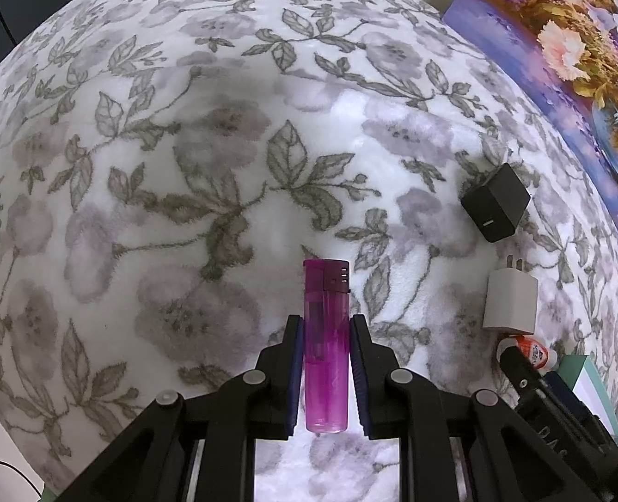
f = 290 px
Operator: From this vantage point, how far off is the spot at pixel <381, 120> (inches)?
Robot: Relative to the camera, the spot at pixel <381, 120> sits at a depth of 7.4 in.
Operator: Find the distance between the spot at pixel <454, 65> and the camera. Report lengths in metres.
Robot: From where the picture was taken, the spot at pixel <454, 65> is about 0.232 m away.
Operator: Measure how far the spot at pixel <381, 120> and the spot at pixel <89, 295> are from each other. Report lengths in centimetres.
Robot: The distance of the spot at pixel <381, 120> from the spot at pixel <89, 295> is about 22.9 cm.
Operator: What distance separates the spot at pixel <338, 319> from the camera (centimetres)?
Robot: The spot at pixel <338, 319> is at a depth of 11.3 cm.
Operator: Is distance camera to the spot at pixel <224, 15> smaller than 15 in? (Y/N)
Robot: Y.
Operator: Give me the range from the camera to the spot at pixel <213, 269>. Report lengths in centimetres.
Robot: The z-distance from the camera to the spot at pixel <213, 269> is 15.1 cm.
